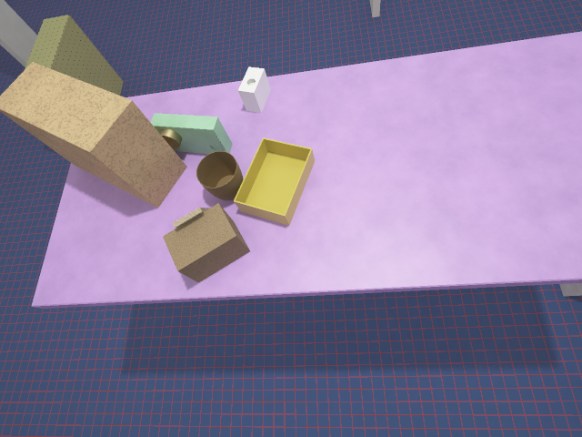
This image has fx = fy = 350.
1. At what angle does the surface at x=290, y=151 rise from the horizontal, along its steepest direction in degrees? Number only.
89
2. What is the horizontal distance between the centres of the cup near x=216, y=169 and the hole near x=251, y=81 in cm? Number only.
21.8
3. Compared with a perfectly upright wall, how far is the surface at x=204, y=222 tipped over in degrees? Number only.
90
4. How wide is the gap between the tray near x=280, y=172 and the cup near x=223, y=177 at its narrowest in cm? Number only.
0.5
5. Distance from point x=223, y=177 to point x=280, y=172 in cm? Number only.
12.0
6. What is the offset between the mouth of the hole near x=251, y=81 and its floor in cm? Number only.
1.1
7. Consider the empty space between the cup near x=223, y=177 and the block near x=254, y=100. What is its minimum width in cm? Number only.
15.3
